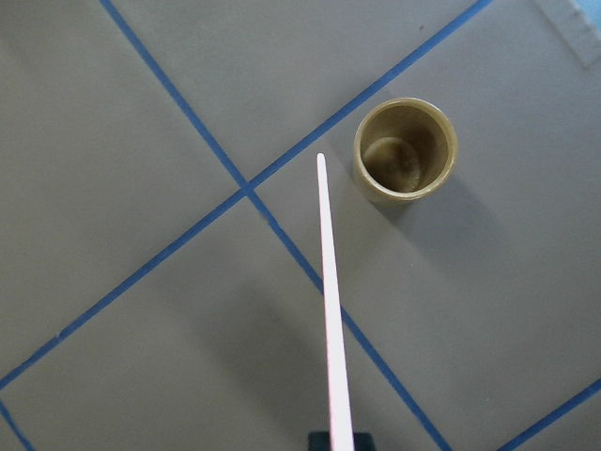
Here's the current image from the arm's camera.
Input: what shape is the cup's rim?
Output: round
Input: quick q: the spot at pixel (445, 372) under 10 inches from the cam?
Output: no
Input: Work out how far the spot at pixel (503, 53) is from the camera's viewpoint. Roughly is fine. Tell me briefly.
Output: Looks like 18 inches.
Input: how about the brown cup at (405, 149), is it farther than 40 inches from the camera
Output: no
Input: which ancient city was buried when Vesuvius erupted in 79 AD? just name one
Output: Pompeii
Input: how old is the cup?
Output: can't tell from a photo
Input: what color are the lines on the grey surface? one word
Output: Blue
